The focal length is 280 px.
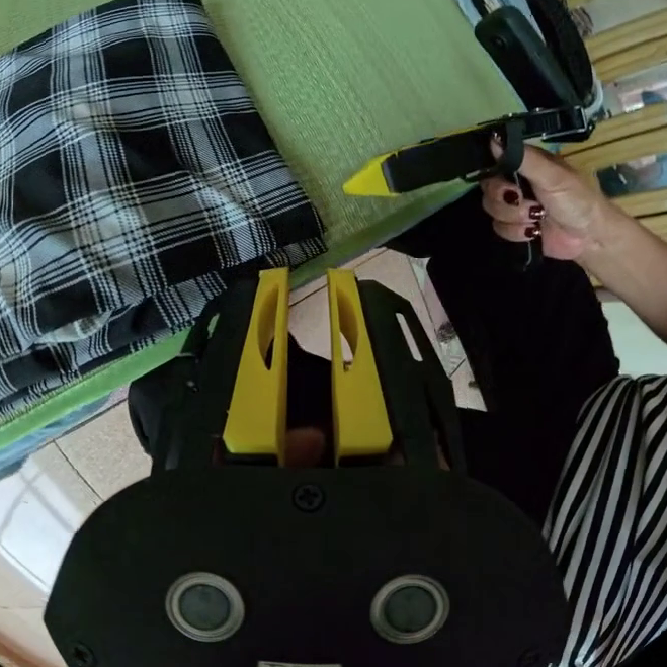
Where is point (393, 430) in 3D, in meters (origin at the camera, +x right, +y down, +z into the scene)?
(0.016, 0.025, 0.072)

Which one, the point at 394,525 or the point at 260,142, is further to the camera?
the point at 260,142

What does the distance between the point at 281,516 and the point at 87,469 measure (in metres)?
1.07

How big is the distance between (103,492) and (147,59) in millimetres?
1134

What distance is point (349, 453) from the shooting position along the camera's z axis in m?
0.07

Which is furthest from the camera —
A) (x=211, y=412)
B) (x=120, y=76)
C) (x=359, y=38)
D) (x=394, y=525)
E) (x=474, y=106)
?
(x=474, y=106)

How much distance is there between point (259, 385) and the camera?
78mm

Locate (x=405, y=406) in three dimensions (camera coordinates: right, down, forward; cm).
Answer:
(2.0, 2.0, 7.6)

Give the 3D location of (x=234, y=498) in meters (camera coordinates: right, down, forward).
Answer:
(-0.019, 0.034, 0.051)

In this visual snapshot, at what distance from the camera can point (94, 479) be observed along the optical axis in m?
0.67

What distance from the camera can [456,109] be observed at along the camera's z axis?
282 millimetres

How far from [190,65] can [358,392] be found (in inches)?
9.98

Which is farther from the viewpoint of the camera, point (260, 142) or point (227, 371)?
point (260, 142)

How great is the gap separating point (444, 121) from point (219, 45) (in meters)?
0.26

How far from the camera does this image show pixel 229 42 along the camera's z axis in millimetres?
149

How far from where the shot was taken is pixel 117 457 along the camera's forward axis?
0.72m

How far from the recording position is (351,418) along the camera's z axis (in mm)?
74

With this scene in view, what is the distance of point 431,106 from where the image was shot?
0.26 meters

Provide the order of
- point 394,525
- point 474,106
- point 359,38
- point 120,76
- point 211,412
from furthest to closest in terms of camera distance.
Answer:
1. point 474,106
2. point 359,38
3. point 120,76
4. point 211,412
5. point 394,525

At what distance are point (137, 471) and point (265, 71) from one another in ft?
3.51

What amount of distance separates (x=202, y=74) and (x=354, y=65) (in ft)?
0.52

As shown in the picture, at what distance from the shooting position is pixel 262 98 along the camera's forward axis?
16.9cm

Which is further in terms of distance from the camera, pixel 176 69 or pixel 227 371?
pixel 176 69
